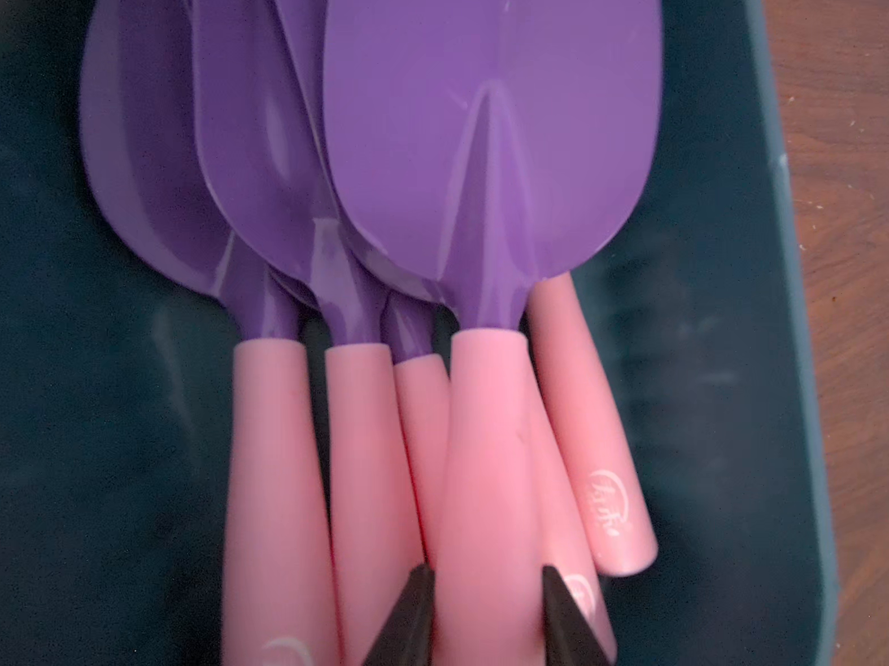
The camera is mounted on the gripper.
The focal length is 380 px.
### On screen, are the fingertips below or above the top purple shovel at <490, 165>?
Below

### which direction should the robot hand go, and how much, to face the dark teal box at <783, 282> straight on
Right: 0.080 meters, then up: 0.059 meters

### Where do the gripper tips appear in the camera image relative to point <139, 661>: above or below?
Above

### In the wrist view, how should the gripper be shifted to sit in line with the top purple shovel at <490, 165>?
Right: 0.002 meters, then up: 0.085 meters

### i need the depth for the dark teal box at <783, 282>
0.101 meters

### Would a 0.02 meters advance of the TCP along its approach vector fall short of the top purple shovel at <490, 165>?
Yes

